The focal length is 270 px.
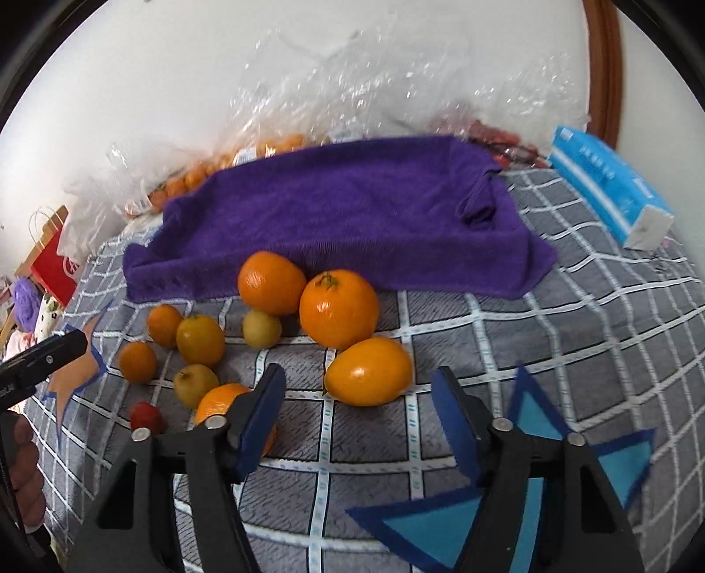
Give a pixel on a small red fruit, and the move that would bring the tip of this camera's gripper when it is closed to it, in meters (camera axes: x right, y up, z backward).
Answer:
(144, 414), offset (-0.132, -0.033, 0.012)

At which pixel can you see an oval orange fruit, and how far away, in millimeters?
[368,371], 116 millimeters

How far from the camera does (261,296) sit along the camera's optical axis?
0.146 meters

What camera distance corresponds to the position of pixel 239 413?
0.252 feet

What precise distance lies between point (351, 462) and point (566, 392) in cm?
11.6

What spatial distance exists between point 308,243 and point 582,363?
177 millimetres

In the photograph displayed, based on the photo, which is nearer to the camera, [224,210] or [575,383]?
[575,383]

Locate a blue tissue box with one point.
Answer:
(613,185)

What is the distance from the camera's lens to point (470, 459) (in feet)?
0.213

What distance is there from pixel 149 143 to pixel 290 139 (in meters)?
0.242

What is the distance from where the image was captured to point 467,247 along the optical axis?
5.77 inches

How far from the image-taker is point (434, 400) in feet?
0.339

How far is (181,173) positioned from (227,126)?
116 mm

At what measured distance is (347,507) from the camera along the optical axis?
0.094 metres

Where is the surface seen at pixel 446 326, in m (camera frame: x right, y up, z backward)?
(0.050, -0.015, -0.148)

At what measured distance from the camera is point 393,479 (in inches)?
4.02

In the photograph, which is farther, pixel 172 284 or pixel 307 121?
pixel 307 121

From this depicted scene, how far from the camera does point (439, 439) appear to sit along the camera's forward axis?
0.110 meters

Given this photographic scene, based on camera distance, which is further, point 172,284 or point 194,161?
point 194,161

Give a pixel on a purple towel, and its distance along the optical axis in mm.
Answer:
(352, 208), 241 mm

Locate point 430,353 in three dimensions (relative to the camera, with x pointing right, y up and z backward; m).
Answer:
(0.039, -0.029, -0.140)
